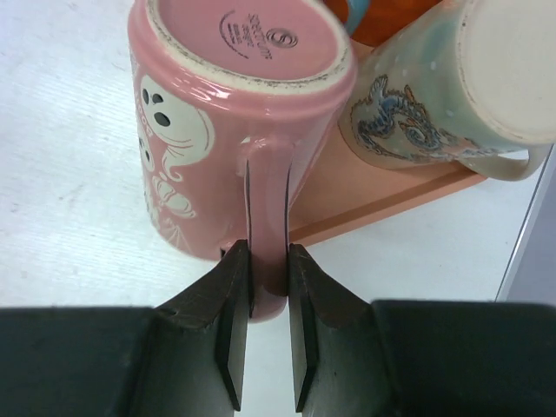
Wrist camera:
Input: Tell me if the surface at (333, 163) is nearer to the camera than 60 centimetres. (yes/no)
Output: yes
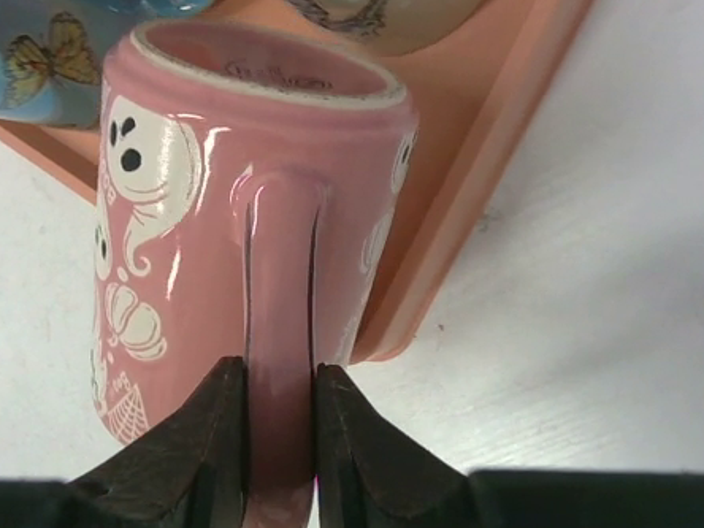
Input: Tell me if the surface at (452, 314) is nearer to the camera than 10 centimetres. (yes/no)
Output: no
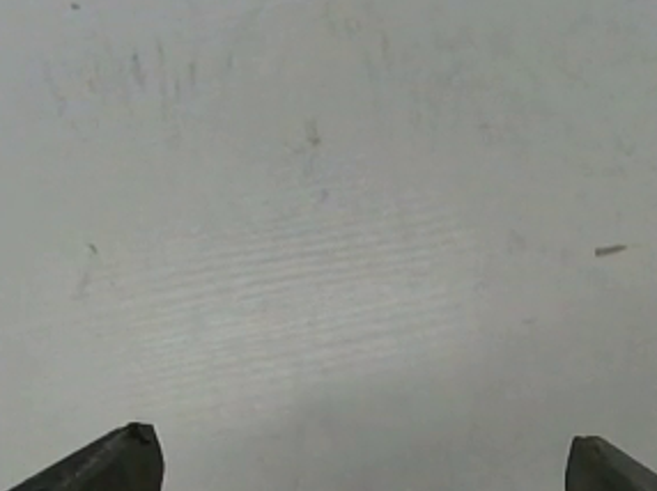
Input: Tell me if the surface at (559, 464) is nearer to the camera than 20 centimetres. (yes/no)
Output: no
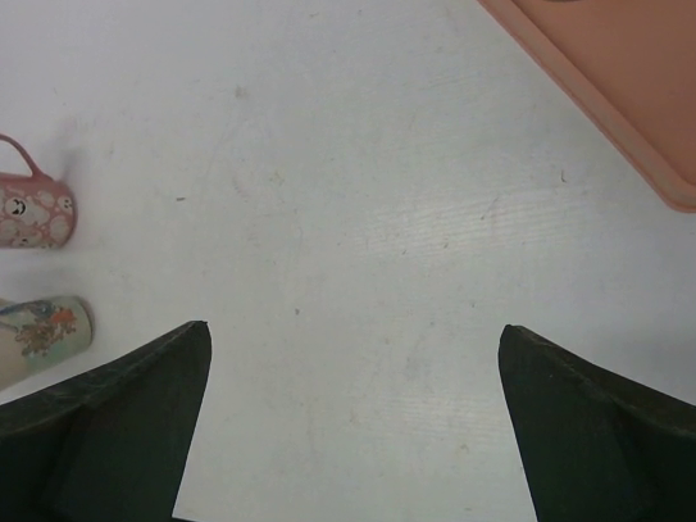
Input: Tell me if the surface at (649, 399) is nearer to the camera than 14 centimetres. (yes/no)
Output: yes
